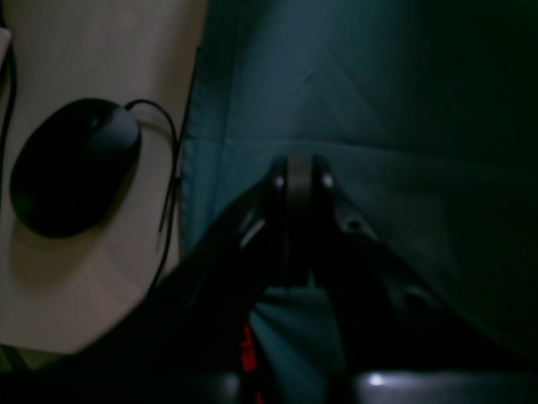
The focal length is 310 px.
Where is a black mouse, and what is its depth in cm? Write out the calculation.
Location: (74, 166)
Endpoints: (36, 231), (108, 101)
Size in pixels = sqrt((108 - 36)**2 + (231 - 101)**2) = 149 px
Physical size ~ 10.4 cm
Distance from the camera = focal length * physical size / size in pixels = 310 * 10.4 / 149 = 21.6 cm
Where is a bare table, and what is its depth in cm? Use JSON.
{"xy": [158, 67], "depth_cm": 24.1}
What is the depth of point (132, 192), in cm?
23.0
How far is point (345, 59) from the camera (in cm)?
24.3
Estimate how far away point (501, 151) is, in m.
0.236
